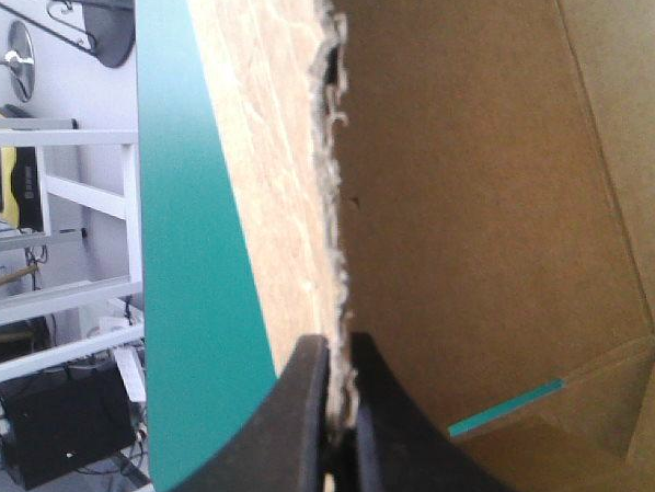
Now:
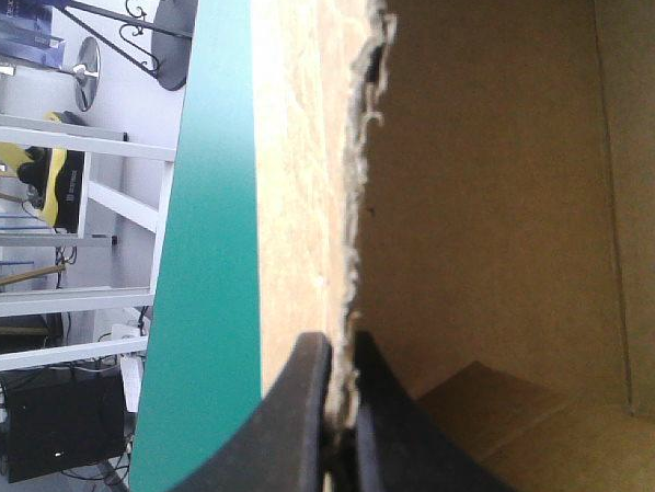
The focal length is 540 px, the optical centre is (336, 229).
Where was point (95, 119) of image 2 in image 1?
[39, 109]
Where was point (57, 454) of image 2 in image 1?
[68, 454]
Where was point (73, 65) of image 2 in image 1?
[4, 53]
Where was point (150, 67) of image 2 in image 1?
[87, 46]
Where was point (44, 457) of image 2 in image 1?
[56, 460]
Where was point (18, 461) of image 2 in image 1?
[30, 468]
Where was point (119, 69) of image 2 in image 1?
[55, 52]
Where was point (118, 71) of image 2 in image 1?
[54, 54]
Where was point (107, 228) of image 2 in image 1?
[74, 221]
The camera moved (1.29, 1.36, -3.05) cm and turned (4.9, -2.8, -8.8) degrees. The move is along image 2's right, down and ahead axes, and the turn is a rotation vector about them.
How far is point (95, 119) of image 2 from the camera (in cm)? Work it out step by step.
Same point in image 1: (39, 109)
Lens distortion: small
Corrected for the turn = (39, 109) rotated by (-4.9, 2.8, 8.8) degrees = (95, 119)
Parallax in x = 95 − 95 = 0 px, too small to triangulate
Estimated depth ≈ 292.0 cm
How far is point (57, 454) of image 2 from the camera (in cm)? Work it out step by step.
Same point in image 1: (68, 454)
Lens distortion: small
Corrected for the turn = (68, 454) rotated by (-4.9, 2.8, 8.8) degrees = (56, 461)
Parallax in y = 461 − 454 = 7 px, too small to triangulate
Estimated depth ≈ 222.1 cm
